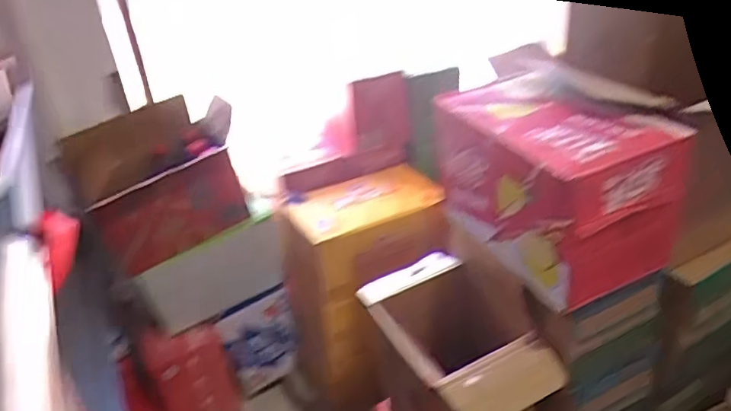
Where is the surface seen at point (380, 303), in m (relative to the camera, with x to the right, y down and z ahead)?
(0.026, 0.169, 1.028)

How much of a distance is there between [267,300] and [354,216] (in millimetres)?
420

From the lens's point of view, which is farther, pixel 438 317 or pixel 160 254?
pixel 160 254

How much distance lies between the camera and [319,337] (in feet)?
5.448

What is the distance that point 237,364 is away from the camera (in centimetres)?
169.5

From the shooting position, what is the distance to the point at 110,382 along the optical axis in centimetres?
149.4

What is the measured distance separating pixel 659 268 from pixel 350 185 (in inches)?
34.21

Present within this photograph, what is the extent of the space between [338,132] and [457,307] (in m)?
0.613

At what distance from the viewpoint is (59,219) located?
0.744 meters

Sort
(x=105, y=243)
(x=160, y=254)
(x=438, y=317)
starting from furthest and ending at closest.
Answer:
1. (x=160, y=254)
2. (x=105, y=243)
3. (x=438, y=317)

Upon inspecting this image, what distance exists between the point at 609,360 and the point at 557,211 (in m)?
0.348

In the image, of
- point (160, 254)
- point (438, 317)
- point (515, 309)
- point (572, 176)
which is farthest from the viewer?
point (160, 254)

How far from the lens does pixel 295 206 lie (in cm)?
151.5

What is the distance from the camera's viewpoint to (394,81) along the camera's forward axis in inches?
58.73

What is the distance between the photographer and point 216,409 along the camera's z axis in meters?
1.678

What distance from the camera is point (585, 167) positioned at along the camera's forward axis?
2.371 ft

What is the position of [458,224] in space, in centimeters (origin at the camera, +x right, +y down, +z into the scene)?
(15.7, 3.3, 100.2)

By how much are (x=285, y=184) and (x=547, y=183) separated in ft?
2.958

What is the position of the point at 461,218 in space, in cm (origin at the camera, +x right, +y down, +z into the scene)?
(16.0, 2.2, 98.6)

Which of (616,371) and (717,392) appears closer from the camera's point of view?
(616,371)

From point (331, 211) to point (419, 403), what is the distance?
54.3 centimetres

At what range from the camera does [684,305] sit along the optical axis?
0.964 meters

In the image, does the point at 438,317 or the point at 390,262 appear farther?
the point at 390,262
